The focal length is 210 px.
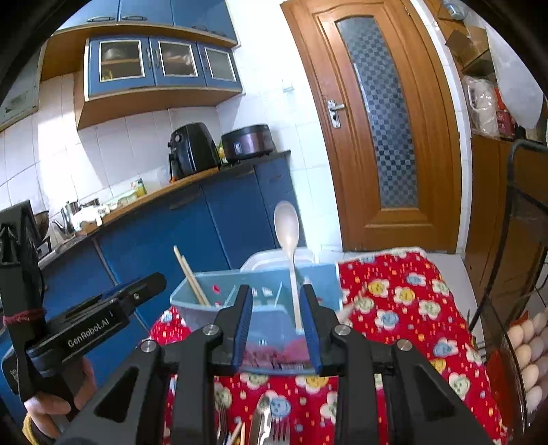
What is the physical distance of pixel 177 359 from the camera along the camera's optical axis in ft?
0.213

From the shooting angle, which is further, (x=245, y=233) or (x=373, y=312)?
(x=245, y=233)

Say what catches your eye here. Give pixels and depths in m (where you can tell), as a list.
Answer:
- loose cutlery [263, 428]
- red floral cloth [404, 308]: 0.275 m

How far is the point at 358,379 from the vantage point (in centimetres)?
5.2

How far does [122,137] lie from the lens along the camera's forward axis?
85.2 centimetres

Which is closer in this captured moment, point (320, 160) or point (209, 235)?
point (209, 235)

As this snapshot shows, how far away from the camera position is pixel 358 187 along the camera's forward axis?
1.226 m

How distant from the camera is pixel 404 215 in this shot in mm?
1155

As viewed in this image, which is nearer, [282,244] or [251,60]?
[282,244]

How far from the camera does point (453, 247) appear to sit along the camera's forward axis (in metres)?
1.042

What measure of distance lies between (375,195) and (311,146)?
51.7 cm

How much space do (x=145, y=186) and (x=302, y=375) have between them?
47.45 inches

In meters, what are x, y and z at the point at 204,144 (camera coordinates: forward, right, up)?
(0.979, -0.366, 0.488)

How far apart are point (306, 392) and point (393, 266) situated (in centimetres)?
28.4

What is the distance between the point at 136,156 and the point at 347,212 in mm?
1371

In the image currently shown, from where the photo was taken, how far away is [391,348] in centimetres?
6.8

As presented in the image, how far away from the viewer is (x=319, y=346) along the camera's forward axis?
0.073 metres

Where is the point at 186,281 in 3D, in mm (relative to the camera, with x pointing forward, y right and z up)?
(260, -118, -58)
